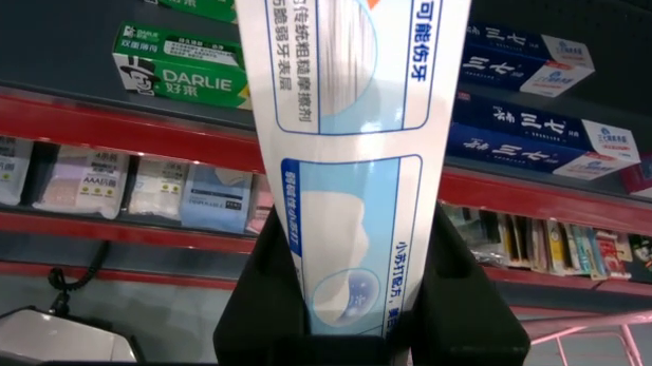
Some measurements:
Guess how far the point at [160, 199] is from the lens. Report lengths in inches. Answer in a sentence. The point at [160, 199] appears at a camera distance of 25.1 in.
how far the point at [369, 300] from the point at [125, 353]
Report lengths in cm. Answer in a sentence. The segment joining the point at [369, 300] and the point at [125, 353] has a length of 107.9 cm.
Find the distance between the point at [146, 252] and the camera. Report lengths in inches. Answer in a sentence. The camera sees the point at [146, 252] at a depth of 39.0 in.
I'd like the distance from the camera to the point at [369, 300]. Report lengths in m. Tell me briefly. The point at [369, 300] is at a depth of 0.074 m.
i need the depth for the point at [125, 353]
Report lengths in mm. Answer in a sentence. In this image, the depth of the point at [125, 353] is roughly 901 mm.
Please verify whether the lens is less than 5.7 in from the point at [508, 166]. No
